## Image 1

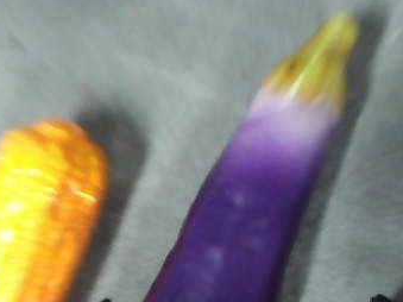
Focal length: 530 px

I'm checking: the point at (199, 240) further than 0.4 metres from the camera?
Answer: No
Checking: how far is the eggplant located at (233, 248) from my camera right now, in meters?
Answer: 0.179 metres
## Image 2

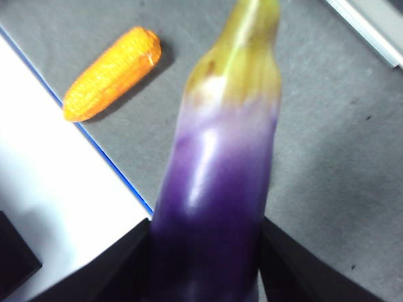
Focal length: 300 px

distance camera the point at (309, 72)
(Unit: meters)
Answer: 0.360 metres
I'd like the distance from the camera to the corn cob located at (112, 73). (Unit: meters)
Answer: 0.331 metres
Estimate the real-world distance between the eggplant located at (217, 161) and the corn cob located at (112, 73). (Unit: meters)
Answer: 0.272 metres
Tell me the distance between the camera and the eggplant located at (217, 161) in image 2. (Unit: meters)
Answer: 0.095 metres
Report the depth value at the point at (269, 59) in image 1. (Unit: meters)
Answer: 0.227 metres
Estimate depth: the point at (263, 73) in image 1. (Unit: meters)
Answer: 0.228 metres
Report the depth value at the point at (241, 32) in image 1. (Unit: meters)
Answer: 0.232 metres
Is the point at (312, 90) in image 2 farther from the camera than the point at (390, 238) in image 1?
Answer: Yes
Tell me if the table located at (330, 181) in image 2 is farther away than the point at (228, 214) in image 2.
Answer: Yes
